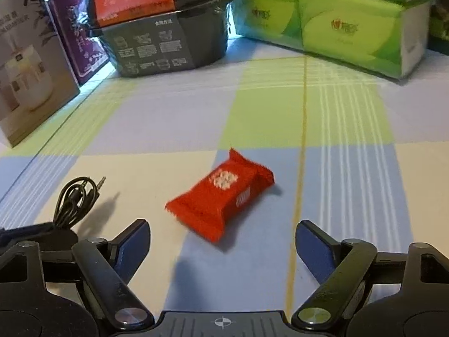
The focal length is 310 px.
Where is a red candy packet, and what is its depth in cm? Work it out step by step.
Pixel: (238, 181)
Edges: (188, 226), (251, 161)
Apparent span = √((251 − 188)² + (226 − 161)²) = 91 px
Physical span ≈ 6.1 cm
Distance = focal length × physical span / apparent span = 310 × 6.1 / 91 = 20.8 cm
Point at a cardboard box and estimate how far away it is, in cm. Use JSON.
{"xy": [6, 54], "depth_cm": 29.6}
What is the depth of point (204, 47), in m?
0.372
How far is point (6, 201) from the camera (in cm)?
25.9
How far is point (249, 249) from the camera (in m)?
0.181
